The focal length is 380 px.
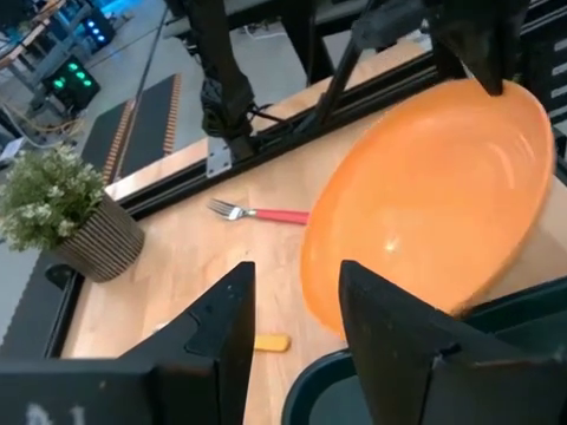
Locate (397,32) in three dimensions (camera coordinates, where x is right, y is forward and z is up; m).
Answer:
(0.074, 0.250, 0.117)

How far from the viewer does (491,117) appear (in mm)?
302

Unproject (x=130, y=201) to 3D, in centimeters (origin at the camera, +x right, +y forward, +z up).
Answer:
(-30.9, 75.8, 2.3)

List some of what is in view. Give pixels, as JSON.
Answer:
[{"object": "plate", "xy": [430, 202]}]

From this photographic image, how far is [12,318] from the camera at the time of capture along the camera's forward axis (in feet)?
7.177

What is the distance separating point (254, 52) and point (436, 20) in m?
3.154

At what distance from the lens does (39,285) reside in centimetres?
229.9

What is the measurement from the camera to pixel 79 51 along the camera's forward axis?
484.2cm

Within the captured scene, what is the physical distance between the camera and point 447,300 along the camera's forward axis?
257mm

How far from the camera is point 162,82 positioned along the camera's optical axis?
3.578 meters

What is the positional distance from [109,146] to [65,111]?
1.543 metres

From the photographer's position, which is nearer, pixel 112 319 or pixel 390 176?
pixel 390 176

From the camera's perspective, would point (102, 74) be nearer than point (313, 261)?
No

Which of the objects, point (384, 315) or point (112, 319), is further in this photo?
point (112, 319)

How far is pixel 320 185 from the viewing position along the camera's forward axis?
581 millimetres

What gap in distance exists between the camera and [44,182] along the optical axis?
0.539m

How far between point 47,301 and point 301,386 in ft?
7.468

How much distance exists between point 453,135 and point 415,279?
0.129 m
